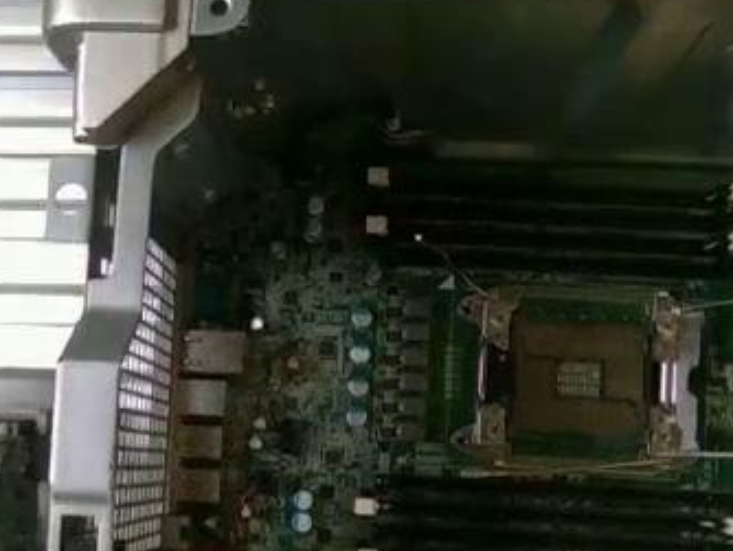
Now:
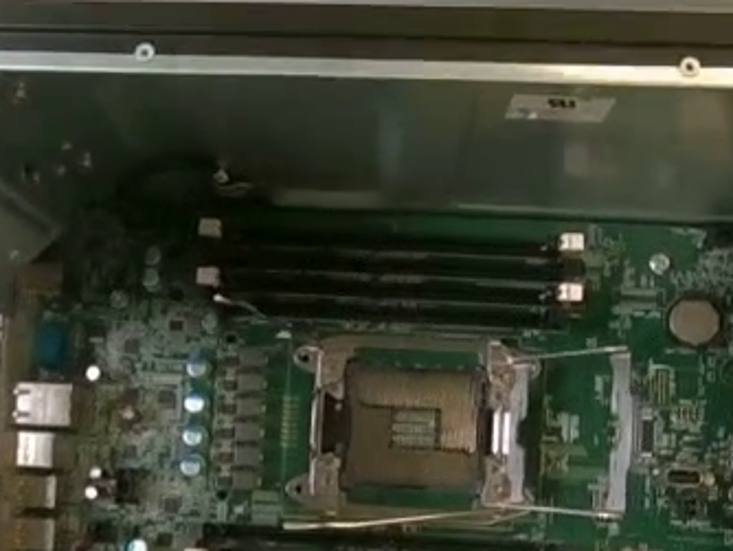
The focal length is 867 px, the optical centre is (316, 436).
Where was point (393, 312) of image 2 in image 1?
[558, 263]
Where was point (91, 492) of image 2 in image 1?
[255, 443]
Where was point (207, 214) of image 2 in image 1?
[375, 162]
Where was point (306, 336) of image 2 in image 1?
[470, 287]
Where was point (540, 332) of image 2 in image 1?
[705, 283]
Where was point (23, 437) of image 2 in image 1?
[194, 386]
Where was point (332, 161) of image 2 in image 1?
[523, 103]
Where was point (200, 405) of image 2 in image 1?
[366, 355]
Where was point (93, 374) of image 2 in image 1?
[257, 324]
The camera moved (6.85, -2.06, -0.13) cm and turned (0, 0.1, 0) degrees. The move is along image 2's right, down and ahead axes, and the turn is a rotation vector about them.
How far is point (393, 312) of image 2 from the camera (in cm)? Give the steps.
Match in image 1: (558, 263)
Lens distortion: small
Without the rotation = (558, 263) rotated by (0, -0.1, 0) degrees = (556, 263)
Parallax in x = 556 - 393 = 163 px
Pixels from centre = 556 - 316 = 240 px
Depth = (focal length * move right - pixels from centre * move ahead) / parallax = (867 * 6.85 - 240 * (-0.13)) / 163 = (5938.95 - (-31.2)) / 163 = 5970.15 / 163 = 36.6 cm
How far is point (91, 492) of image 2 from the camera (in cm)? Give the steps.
Match in image 1: (255, 443)
Lens distortion: small
Without the rotation = (255, 443) rotated by (0, -0.1, 0) degrees = (253, 443)
Parallax in x = 253 - 91 = 162 px
Pixels from centre = 253 - 316 = -63 px
Depth = (focal length * move right - pixels from centre * move ahead) / parallax = (867 * 6.85 - (-63) * (-0.13)) / 162 = (5938.95 - 8.19) / 162 = 5930.76 / 162 = 36.6 cm
